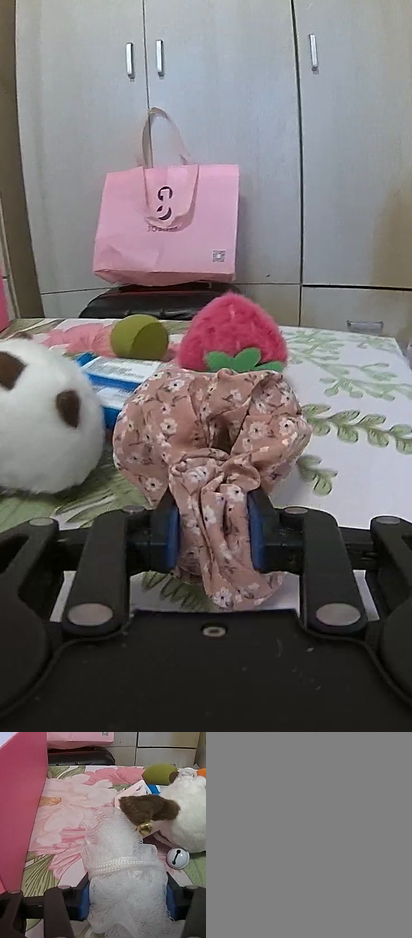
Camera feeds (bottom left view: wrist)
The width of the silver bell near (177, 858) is 2.2 cm.
